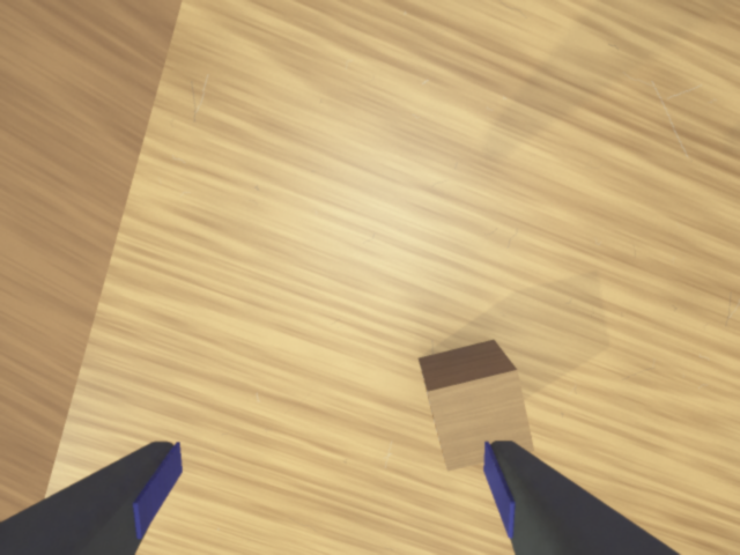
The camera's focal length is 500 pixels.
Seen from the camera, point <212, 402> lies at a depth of 21.9 cm.
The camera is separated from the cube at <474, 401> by 18.4 cm.
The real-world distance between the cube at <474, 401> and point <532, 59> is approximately 13.1 cm.
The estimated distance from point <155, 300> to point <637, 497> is 23.3 cm.
